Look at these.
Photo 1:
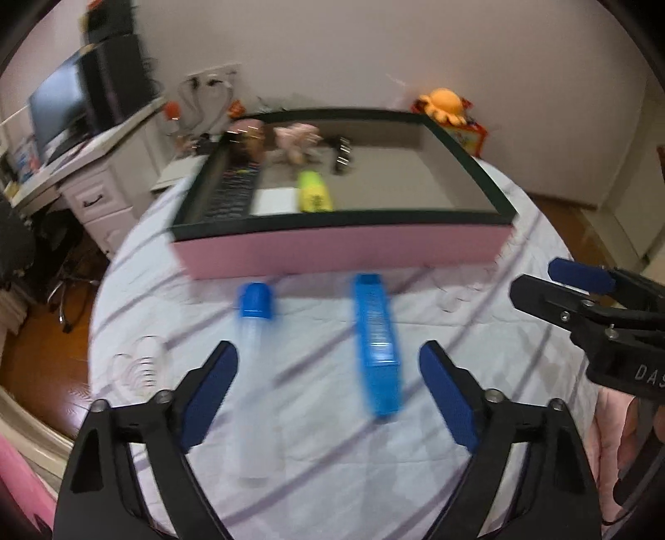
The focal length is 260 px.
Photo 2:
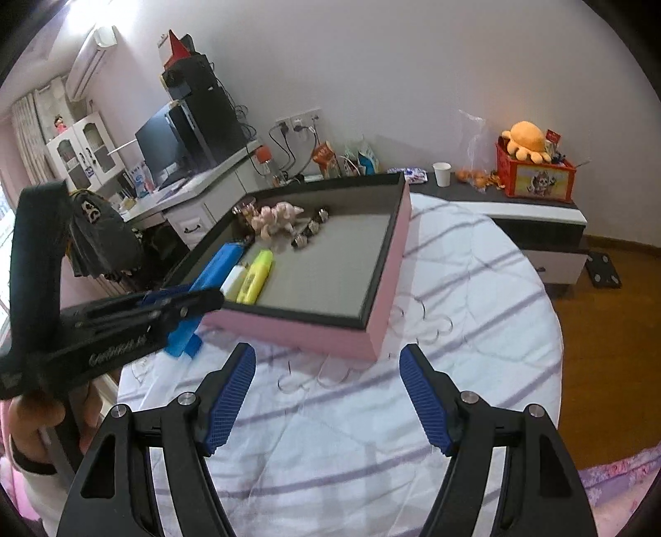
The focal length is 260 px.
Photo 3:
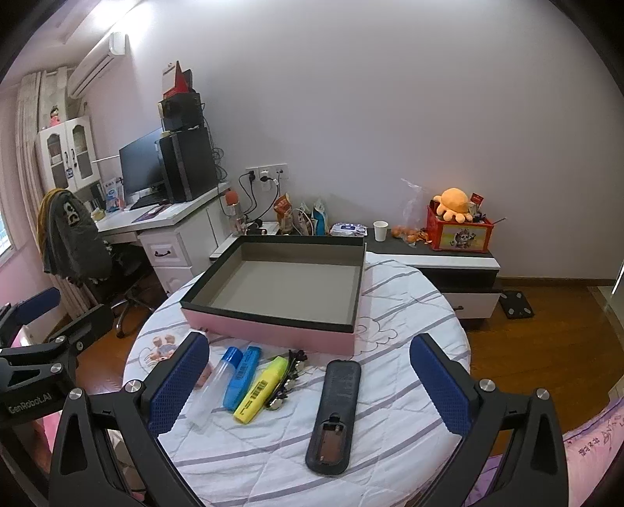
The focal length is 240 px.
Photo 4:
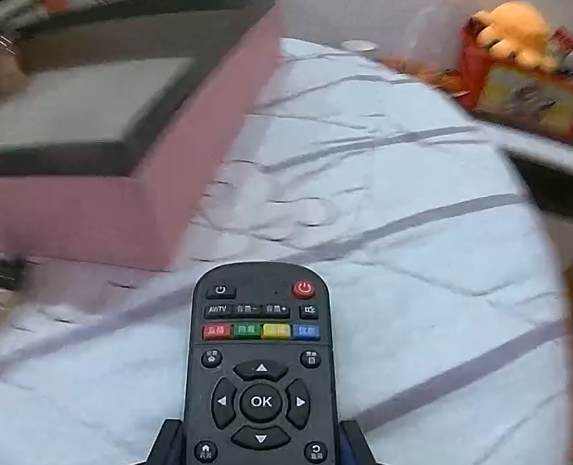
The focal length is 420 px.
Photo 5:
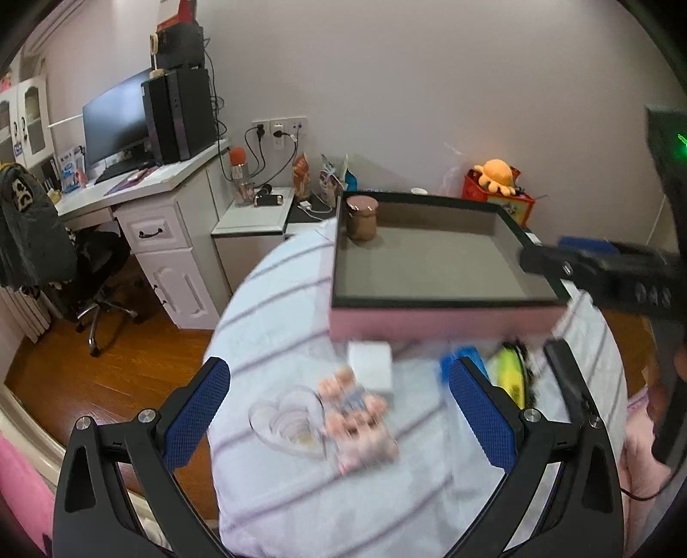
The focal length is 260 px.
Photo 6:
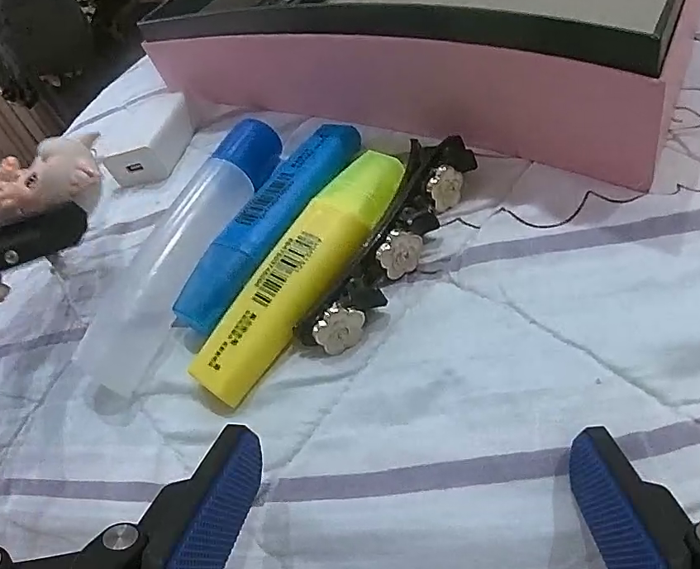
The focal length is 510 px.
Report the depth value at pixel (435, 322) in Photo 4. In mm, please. It's roughly 148 mm from the lens.
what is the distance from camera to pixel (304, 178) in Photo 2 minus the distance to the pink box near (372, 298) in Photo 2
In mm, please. 1060 mm, approximately.
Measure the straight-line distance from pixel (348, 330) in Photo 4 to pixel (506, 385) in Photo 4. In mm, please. Looks like 63 mm.
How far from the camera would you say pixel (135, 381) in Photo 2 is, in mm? I'd say 248 mm.
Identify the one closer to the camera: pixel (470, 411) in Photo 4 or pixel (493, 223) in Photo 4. It's pixel (470, 411) in Photo 4.
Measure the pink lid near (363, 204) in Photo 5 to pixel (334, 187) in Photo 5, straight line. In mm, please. Best guess: 770 mm.
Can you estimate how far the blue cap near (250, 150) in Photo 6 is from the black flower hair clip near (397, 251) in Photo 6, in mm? The distance is about 88 mm.
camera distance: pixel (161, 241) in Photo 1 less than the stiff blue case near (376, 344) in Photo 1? no
